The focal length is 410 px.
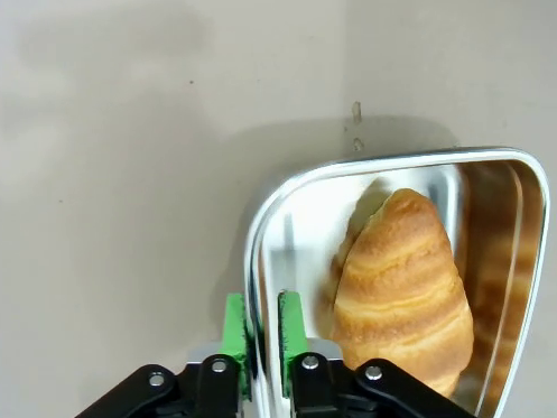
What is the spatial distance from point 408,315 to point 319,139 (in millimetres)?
84

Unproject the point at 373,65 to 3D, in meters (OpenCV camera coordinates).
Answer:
(0.042, -0.064, 0.170)

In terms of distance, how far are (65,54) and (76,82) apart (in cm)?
1.3

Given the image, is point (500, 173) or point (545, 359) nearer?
point (500, 173)

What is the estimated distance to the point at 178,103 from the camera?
161 mm

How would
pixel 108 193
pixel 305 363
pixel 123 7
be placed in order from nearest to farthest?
pixel 305 363, pixel 123 7, pixel 108 193

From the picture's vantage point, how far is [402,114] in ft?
0.586

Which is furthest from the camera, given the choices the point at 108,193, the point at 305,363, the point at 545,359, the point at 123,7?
the point at 545,359

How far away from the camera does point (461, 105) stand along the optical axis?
7.18 inches

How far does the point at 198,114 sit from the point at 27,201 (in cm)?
8.7

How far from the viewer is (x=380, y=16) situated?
0.539 ft

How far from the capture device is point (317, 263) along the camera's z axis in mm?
189

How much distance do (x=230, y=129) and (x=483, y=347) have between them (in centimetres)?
17.0

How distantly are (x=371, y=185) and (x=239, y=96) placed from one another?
7.1 centimetres

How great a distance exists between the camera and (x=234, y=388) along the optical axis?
9.6cm

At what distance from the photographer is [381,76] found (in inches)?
6.78

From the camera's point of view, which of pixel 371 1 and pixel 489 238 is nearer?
pixel 371 1

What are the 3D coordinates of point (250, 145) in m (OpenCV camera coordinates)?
(-0.012, -0.027, 0.171)

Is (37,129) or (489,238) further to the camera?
(489,238)

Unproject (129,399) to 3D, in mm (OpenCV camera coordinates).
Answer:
(-37, 48, 90)

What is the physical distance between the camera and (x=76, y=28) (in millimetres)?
144

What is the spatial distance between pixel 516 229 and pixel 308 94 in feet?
0.372

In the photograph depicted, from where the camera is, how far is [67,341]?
18.1 centimetres
